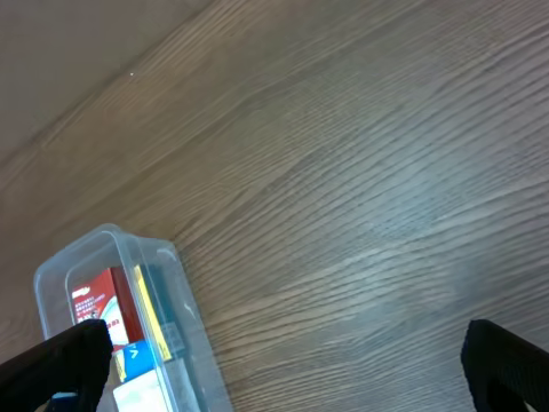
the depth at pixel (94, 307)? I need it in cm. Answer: 41.9 cm.
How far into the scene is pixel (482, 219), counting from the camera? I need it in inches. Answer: 13.0 in.
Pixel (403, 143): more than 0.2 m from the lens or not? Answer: Yes.
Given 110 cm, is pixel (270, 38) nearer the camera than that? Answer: Yes.
